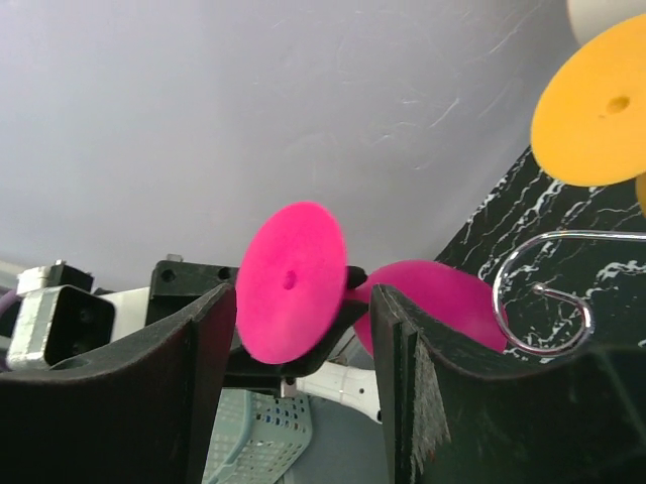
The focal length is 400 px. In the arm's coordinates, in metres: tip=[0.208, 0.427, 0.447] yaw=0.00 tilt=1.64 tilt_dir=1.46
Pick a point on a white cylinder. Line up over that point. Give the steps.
White cylinder: at (593, 17)
Spot straight below the gripper: (331, 302)
Gap right in the picture ≈ 0.165 m
Gap up in the picture ≈ 0.309 m
Picture right, in the arm's axes = (cos(yaw), sin(yaw)) = (cos(0.00), sin(0.00)) = (1.000, 0.000)
Picture up, in the arm's axes = (-sin(yaw), cos(yaw)) = (0.000, 1.000)
Move = gap right * picture right + gap up * picture up = 0.165 * (1.000, 0.000) + 0.309 * (0.000, 1.000) = (0.165, 0.309) m
Goal = tip + move = (0.208, 0.427) + (0.165, 0.309) = (0.373, 0.736) m
Length of the move = sqrt(0.165^2 + 0.309^2) = 0.350 m
Already lined up (within 0.02 m)? 0.350 >= 0.02, so no
